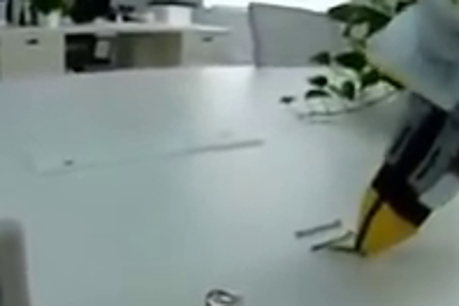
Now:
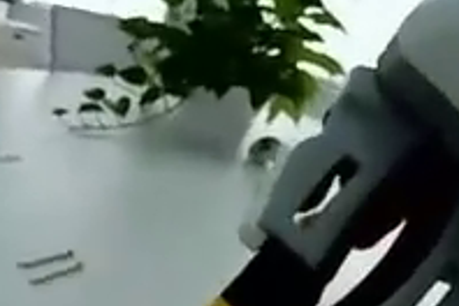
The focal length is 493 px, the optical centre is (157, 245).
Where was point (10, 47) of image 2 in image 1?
[200, 50]
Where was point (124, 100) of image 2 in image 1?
[347, 85]
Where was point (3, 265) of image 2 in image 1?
[279, 234]
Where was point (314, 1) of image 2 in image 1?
out of view
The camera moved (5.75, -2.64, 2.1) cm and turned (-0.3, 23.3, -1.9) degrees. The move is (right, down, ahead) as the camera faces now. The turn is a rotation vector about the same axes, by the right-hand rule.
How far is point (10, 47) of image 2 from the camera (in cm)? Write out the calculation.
In image 1: (200, 50)
Lens distortion: too large to triangulate
Estimated depth ≈ 302.7 cm
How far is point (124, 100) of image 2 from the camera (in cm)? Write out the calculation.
In image 1: (347, 85)
Lens distortion: too large to triangulate
Estimated depth ≈ 73.9 cm
